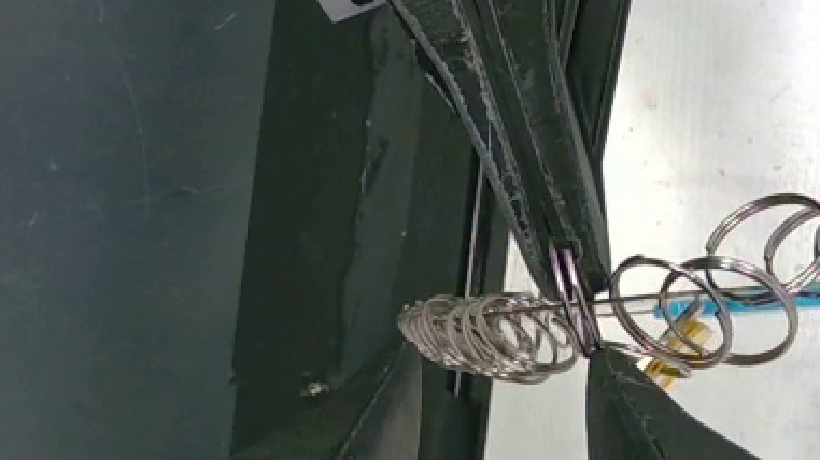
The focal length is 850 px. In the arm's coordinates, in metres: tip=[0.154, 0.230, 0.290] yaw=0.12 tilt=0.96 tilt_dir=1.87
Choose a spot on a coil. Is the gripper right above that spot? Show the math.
Coil: at (549, 334)
Where the gripper would land: (655, 338)
Gap right in the picture ≈ 0.005 m (measured in the arm's xy plane; from this camera angle, the point appears left of the landing spot)
Gap up in the picture ≈ 0.005 m
Picture right, in the arm's axes = (cos(yaw), sin(yaw)) = (cos(0.12), sin(0.12)) = (0.993, 0.120)
Picture up, in the arm's axes = (-sin(yaw), cos(yaw)) = (-0.120, 0.993)
Move = gap right × picture right + gap up × picture up = 0.005 × (0.993, 0.120) + 0.005 × (-0.120, 0.993) = (0.004, 0.006) m
New position = tip + move = (0.154, 0.230) + (0.004, 0.006) = (0.158, 0.236) m
Length of the move = √(0.004² + 0.006²) = 0.007 m
Lined up (within 0.02 m)? 0.007 < 0.02, so yes
